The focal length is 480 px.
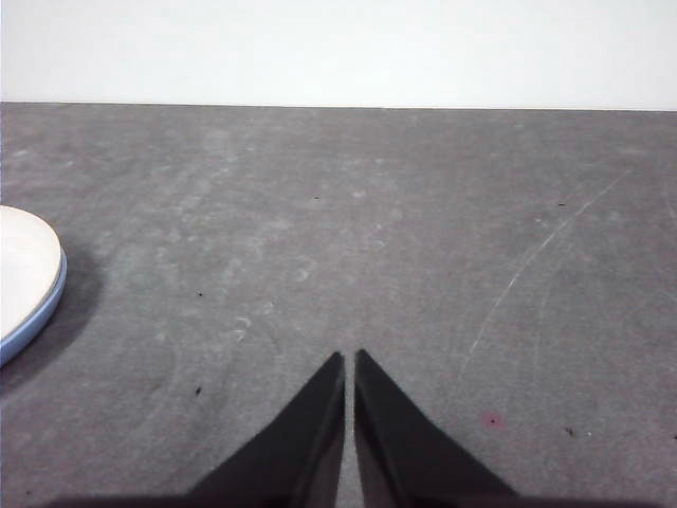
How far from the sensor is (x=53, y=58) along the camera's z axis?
700 millimetres

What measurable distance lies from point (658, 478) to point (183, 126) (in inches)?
24.18

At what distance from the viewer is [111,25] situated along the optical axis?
667 mm

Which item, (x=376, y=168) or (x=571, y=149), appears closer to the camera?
(x=376, y=168)

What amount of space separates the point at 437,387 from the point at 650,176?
0.38 meters

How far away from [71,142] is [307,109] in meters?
0.31

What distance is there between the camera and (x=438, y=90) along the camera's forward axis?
26.57 inches

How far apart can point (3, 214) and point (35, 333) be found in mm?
124

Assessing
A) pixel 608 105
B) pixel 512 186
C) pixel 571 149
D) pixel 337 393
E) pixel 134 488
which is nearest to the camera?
pixel 337 393

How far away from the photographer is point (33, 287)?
32.1 cm

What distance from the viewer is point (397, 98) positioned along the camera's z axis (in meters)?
0.69

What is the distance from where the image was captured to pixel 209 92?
2.315ft

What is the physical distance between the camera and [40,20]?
0.67m

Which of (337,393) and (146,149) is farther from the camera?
(146,149)

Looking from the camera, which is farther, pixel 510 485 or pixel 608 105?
pixel 608 105

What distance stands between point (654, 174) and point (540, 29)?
0.829 ft

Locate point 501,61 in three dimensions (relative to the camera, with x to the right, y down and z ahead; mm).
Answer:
(210, -258, 648)

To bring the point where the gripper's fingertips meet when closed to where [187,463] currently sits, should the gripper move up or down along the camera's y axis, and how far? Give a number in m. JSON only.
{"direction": "down", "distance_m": 0.071}

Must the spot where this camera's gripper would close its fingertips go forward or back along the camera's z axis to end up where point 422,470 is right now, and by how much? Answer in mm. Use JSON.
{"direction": "back", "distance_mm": 52}

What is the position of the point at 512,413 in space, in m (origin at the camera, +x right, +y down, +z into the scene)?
(0.087, 0.085, 0.252)

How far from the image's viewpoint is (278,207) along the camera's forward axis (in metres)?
0.45

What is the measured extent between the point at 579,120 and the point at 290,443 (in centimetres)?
67.5

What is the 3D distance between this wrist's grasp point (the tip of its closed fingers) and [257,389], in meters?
0.16

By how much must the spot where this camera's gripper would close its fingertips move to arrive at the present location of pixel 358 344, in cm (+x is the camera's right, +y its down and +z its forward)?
(0.6, 2.8, 17.2)

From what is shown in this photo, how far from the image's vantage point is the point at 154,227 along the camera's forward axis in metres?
0.42

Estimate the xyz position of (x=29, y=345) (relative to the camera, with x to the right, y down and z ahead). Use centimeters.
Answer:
(-19.7, 5.8, 29.6)

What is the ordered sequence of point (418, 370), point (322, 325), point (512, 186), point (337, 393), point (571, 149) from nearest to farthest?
point (337, 393)
point (418, 370)
point (322, 325)
point (512, 186)
point (571, 149)
